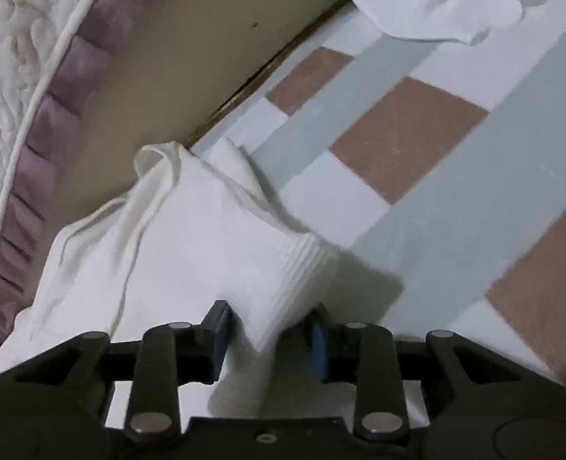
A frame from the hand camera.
**Question:** Determine the additional camera distance of the spot at (116, 196) over the spot at (363, 141). Give it in cm. Answer in JSON.
**Answer:** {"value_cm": 17.3}

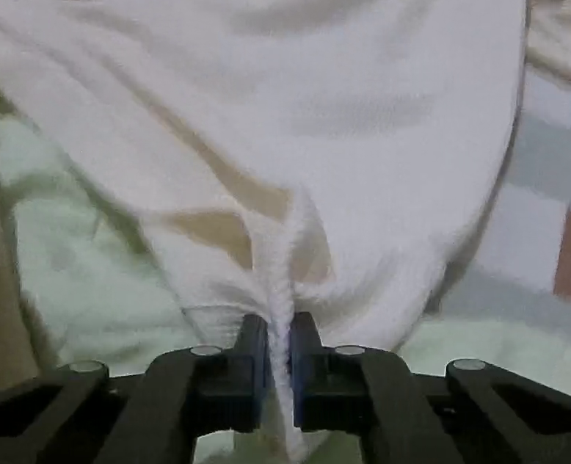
**Question:** Determine the additional camera distance of the spot at (365, 49) over the spot at (517, 314). Give it in cm. Answer in JSON.
**Answer:** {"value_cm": 9.6}

